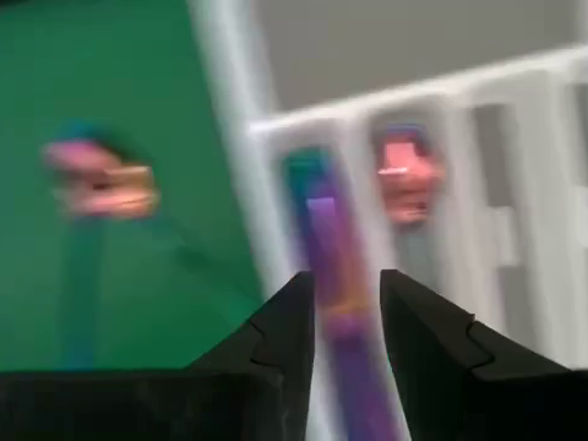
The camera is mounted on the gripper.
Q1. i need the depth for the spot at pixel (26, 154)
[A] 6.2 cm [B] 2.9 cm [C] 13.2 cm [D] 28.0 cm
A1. D

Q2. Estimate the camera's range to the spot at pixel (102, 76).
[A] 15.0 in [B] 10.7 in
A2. B

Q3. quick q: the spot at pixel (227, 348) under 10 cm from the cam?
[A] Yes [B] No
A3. A

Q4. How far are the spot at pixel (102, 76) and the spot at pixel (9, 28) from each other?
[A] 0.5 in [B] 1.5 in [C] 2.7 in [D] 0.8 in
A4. C

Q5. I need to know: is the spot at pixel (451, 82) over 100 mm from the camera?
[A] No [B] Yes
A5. B

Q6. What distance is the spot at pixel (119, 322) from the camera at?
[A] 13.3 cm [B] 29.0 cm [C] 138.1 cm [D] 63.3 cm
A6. B

